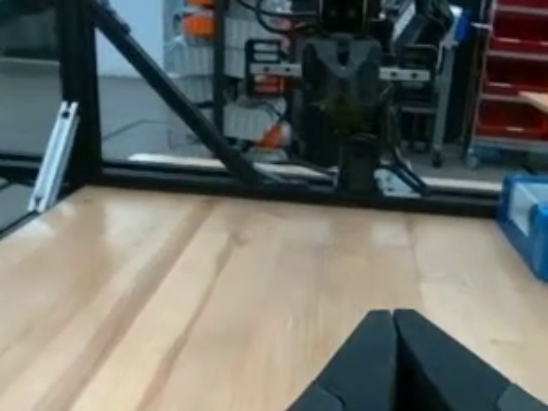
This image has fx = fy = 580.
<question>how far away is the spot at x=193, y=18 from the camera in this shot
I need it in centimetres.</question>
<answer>288.2</answer>
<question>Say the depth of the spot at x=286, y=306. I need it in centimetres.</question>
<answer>48.4</answer>
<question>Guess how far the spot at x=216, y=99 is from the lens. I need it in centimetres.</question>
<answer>289.0</answer>
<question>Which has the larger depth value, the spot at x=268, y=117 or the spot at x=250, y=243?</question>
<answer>spot at x=268, y=117</answer>
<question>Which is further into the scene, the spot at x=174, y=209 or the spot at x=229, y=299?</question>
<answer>spot at x=174, y=209</answer>
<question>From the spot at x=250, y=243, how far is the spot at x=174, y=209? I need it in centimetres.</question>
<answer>13.6</answer>
